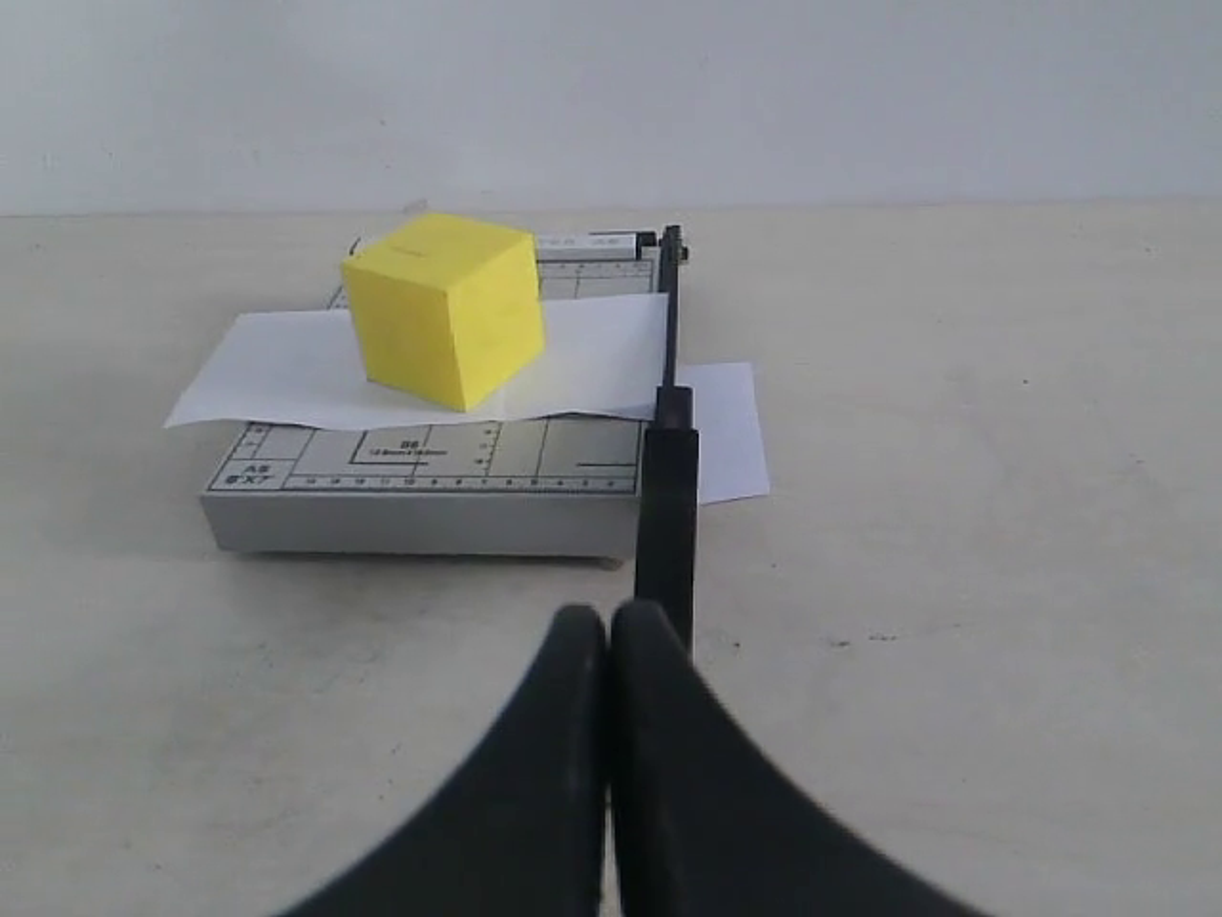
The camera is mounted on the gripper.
> Could you estimate how far the grey gridded cutter board at (527, 488) is from the camera?
Around 0.36 m
> Does the yellow cube at (443, 295) measure wider than 0.2 m across? True or false?
False
> If you stretched a string from the yellow cube at (443, 295) straight to the white paper at (287, 367), how long would it be?
Around 0.11 m
